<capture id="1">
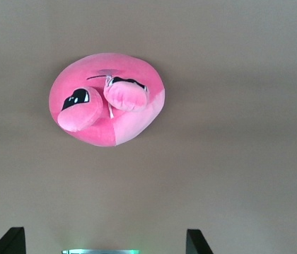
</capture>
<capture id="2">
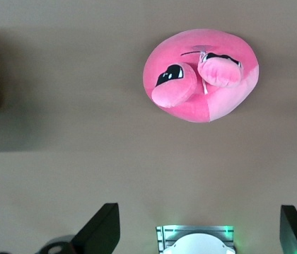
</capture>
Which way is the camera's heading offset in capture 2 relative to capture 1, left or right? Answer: left
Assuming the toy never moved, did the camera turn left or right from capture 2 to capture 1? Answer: right
